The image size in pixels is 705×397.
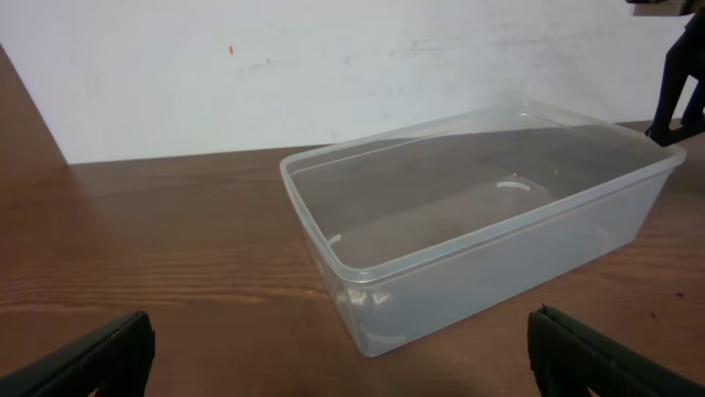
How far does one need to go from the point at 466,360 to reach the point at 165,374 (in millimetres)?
232

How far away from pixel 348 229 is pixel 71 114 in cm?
54.8

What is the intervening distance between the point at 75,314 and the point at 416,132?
0.386m

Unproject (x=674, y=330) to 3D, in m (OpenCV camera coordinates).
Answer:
(0.242, 0.099, 0.268)

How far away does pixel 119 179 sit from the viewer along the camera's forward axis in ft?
1.921

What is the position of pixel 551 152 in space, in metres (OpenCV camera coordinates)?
(0.226, -0.054, 0.408)

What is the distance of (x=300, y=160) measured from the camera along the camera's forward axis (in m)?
0.336

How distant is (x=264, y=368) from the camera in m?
0.272

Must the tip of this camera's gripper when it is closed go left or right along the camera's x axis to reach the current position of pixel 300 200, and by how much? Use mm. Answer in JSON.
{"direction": "left", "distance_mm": 41}

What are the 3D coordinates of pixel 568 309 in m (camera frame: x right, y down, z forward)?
(0.177, 0.091, 0.293)

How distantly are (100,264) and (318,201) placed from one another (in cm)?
26.1

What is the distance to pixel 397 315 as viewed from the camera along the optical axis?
248 mm

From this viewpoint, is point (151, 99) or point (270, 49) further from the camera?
point (151, 99)

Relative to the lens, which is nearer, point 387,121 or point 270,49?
point 270,49

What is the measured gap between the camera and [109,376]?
68 millimetres

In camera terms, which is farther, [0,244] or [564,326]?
[0,244]

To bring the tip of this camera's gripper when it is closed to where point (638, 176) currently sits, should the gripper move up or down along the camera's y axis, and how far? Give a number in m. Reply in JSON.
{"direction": "up", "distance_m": 0.051}

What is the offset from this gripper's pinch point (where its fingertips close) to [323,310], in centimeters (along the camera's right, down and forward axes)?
(-2.7, 6.4, 22.1)

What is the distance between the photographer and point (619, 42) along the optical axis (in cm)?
53.4

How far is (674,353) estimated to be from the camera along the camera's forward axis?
253mm

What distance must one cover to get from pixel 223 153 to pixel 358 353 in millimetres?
476

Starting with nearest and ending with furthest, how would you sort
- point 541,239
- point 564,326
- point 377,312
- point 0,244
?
point 564,326
point 377,312
point 541,239
point 0,244

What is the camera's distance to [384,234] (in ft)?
1.310

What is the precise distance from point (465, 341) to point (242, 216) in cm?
30.4

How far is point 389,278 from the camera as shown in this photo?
0.709ft

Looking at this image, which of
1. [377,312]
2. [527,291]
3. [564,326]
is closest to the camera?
[564,326]

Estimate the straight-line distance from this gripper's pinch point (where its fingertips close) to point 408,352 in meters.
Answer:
0.201
